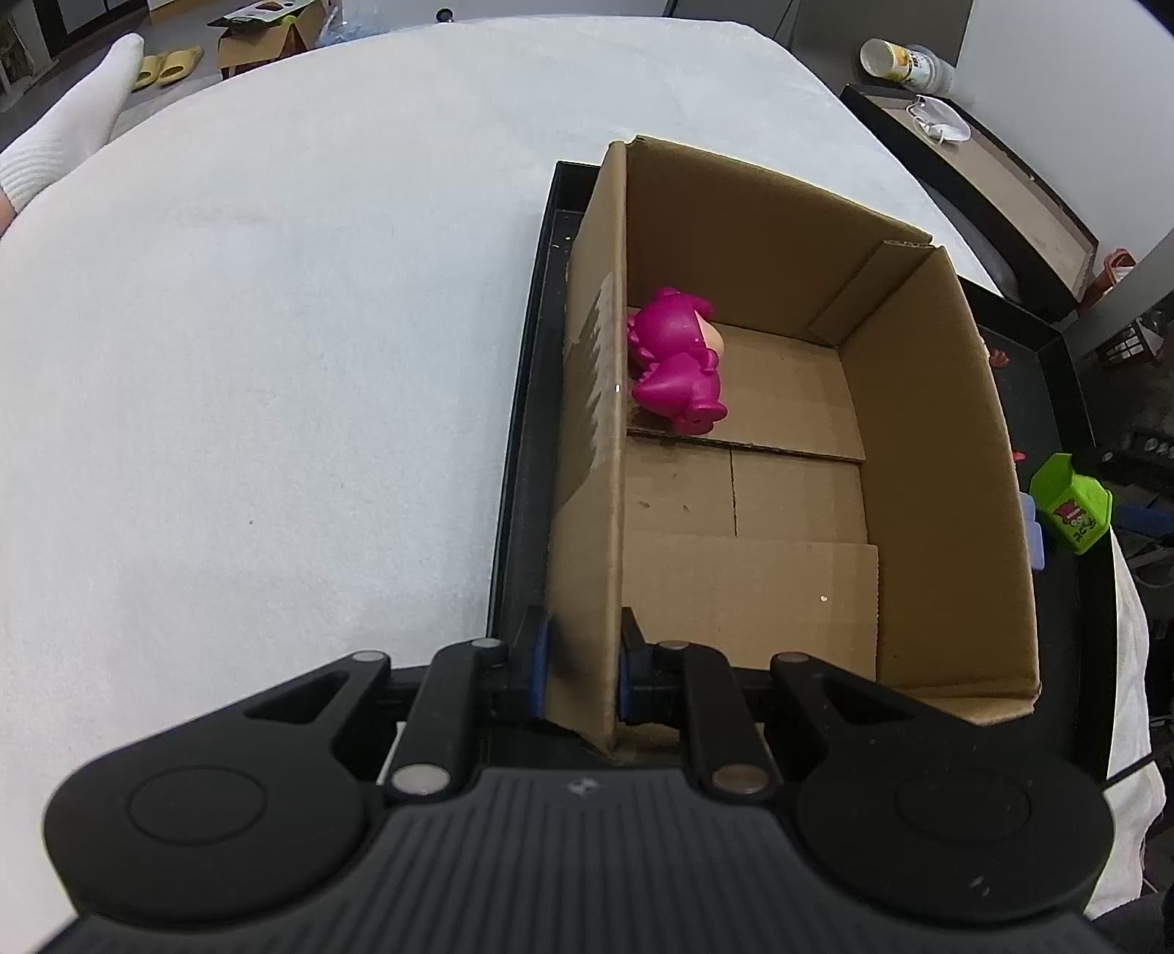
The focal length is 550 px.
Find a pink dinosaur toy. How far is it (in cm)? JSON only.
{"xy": [679, 349], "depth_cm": 21.8}
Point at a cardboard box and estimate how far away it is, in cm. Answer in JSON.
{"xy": [845, 521], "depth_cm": 24.3}
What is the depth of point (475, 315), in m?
0.26
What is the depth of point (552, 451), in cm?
23.1
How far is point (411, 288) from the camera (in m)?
0.26
